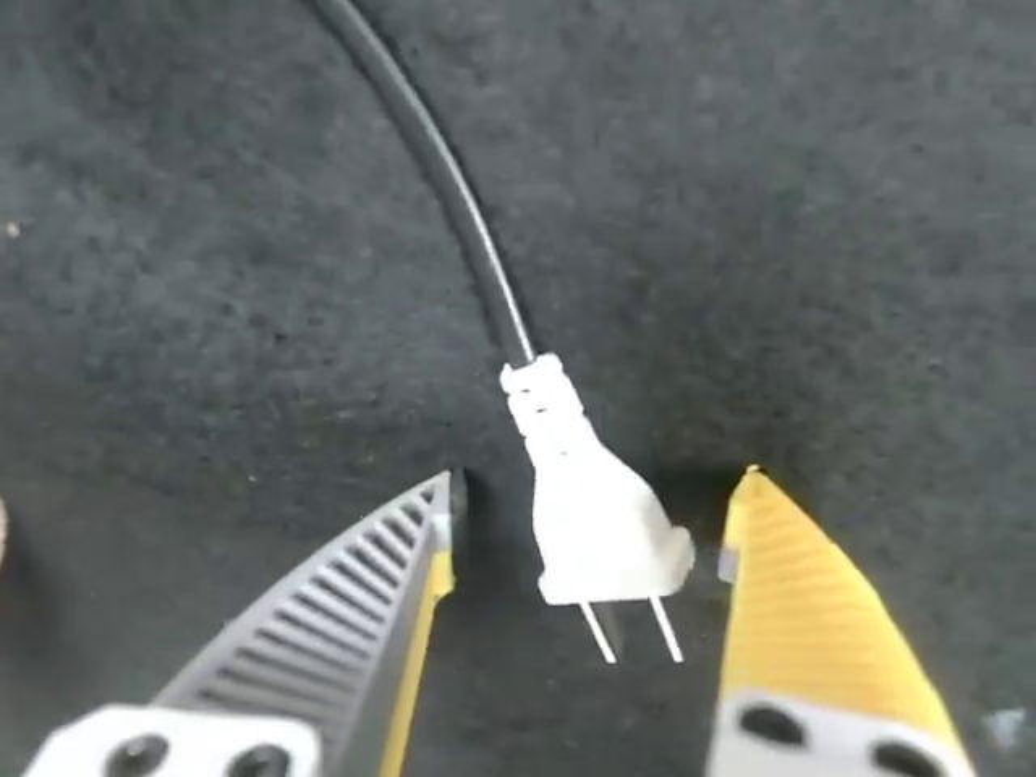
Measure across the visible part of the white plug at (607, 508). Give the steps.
Real size ≈ 2.2 cm
Edge pixels: (532, 522), (658, 499)
Size in pixels = √((658 − 532)² + (522 − 499)²) = 128 px
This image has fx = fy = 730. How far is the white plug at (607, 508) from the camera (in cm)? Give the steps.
Depth = focal length × real size ÷ size in pixels = 730 × 2.2 ÷ 128 = 12.5 cm
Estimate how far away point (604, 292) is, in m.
0.10
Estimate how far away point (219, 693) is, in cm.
8.1
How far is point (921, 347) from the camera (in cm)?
9.8
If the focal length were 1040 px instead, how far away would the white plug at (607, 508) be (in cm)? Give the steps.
Depth = focal length × real size ÷ size in pixels = 1040 × 2.2 ÷ 128 = 17.9 cm
